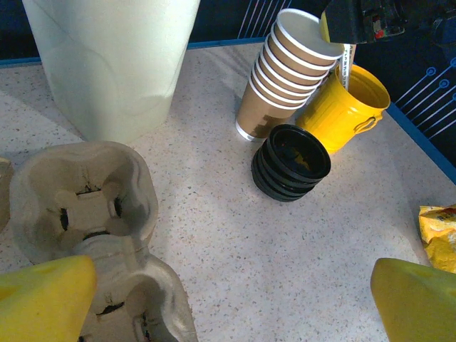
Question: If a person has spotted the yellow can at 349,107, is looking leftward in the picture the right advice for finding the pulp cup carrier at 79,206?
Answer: yes

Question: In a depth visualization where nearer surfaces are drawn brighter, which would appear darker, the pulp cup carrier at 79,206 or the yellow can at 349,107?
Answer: the yellow can

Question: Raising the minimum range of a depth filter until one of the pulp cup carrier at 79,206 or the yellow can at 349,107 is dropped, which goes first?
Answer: the pulp cup carrier

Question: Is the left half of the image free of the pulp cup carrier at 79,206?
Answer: no

